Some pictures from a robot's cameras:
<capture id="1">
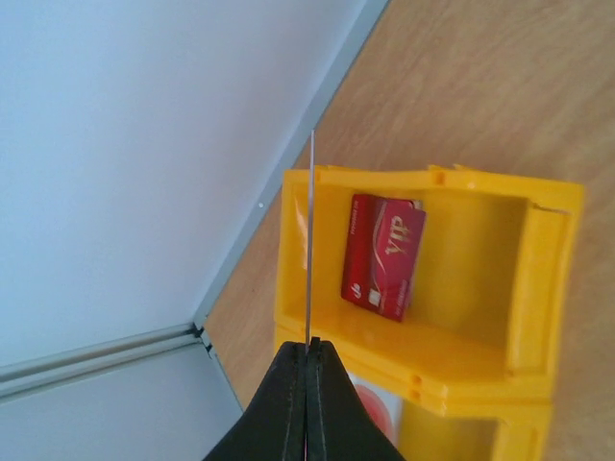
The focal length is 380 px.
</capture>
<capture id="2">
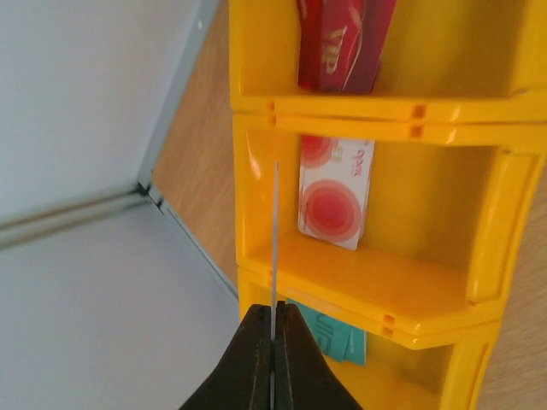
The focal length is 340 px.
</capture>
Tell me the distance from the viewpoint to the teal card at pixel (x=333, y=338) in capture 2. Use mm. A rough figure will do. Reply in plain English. From the lens, the teal card at pixel (x=333, y=338) in capture 2 is about 307 mm away.
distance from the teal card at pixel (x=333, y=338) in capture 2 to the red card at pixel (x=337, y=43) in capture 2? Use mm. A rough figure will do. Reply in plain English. The teal card at pixel (x=333, y=338) in capture 2 and the red card at pixel (x=337, y=43) in capture 2 sit about 247 mm from each other.
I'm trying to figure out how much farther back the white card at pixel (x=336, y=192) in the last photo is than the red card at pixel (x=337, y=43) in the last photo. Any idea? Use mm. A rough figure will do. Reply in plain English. Behind the red card at pixel (x=337, y=43) in the last photo, at a greater camera distance, sits the white card at pixel (x=336, y=192) in the last photo, by 37 mm.
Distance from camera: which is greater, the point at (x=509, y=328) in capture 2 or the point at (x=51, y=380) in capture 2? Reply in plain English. Between the point at (x=509, y=328) in capture 2 and the point at (x=51, y=380) in capture 2, the object deeper in the scene is the point at (x=51, y=380) in capture 2.
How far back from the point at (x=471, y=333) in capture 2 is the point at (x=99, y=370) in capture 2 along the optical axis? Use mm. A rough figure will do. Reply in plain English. The additional distance from the camera to the point at (x=99, y=370) in capture 2, beyond the point at (x=471, y=333) in capture 2, is 142 mm.
